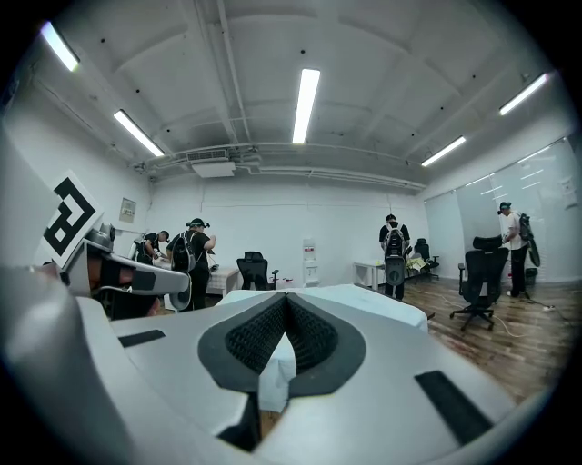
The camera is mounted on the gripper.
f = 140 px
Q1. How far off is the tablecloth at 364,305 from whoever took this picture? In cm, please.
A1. 70.3 centimeters

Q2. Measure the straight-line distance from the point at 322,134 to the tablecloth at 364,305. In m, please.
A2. 3.381 meters

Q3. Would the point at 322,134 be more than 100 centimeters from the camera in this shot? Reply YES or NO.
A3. YES

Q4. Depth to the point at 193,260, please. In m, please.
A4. 1.459 meters

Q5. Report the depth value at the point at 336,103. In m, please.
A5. 1.997 meters

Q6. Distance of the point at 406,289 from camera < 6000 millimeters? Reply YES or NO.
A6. YES

